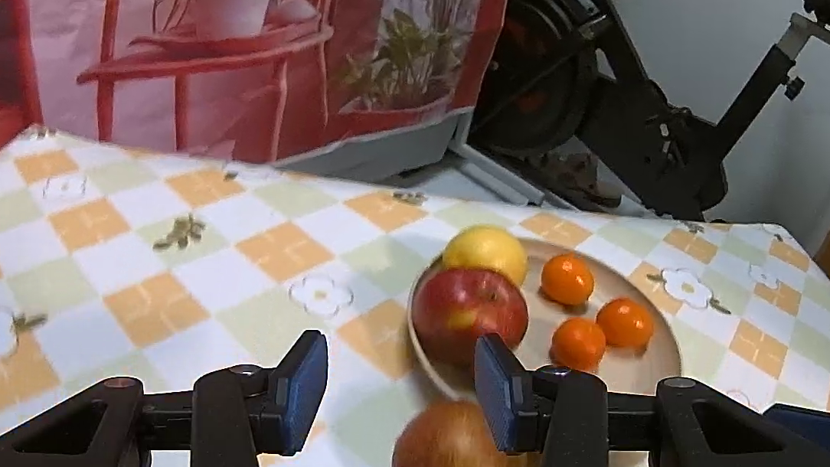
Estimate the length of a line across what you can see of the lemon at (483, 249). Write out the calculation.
Actual size ≈ 5.4 cm
Edge pixels: (449, 241), (527, 261)
Size in the image = √((527 − 449)² + (261 − 241)²) = 81 px
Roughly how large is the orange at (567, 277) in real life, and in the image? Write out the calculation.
Actual size ≈ 3.8 cm
Edge pixels: (567, 253), (567, 305)
Size in the image = 305 − 253 = 52 px
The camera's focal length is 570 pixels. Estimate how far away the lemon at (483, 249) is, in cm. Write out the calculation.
Depth = focal length × actual size ÷ size in the image = 570 × 5.4 ÷ 81 = 38.0 cm
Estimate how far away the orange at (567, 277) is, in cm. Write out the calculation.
Depth = focal length × actual size ÷ size in the image = 570 × 3.8 ÷ 52 = 41.7 cm
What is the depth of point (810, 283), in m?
0.503
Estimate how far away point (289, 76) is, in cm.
95.5
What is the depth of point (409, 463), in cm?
24.6
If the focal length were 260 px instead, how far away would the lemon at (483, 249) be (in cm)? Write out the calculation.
Depth = focal length × actual size ÷ size in the image = 260 × 5.4 ÷ 81 = 17.3 cm
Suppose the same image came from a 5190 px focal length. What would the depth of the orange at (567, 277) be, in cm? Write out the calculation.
Depth = focal length × actual size ÷ size in the image = 5190 × 3.8 ÷ 52 = 379.3 cm
